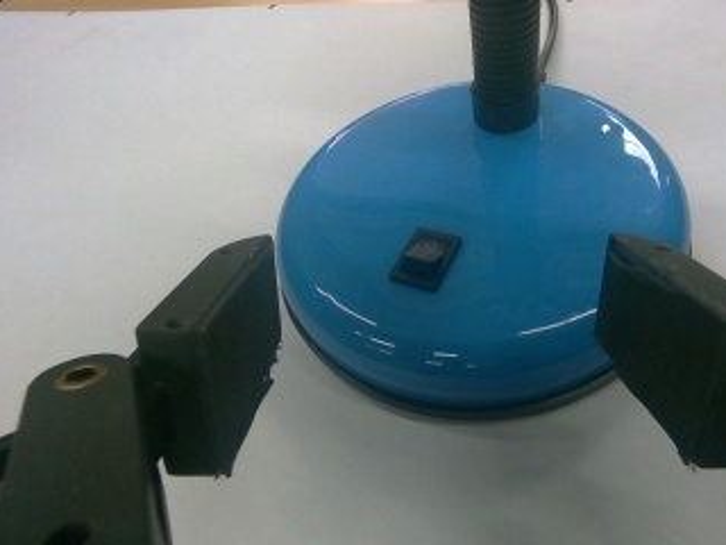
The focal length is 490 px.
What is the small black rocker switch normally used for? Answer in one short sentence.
It is used to turn an electrical device on or off.

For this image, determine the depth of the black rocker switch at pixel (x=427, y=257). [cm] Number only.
14.5

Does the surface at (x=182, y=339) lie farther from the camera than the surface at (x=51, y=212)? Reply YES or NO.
NO

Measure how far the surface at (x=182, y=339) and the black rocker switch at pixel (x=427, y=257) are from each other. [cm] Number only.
8.7

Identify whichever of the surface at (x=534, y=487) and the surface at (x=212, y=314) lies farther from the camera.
surface at (x=534, y=487)

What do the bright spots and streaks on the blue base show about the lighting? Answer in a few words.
Light reflecting off its glossy surface

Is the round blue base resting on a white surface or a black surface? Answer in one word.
White

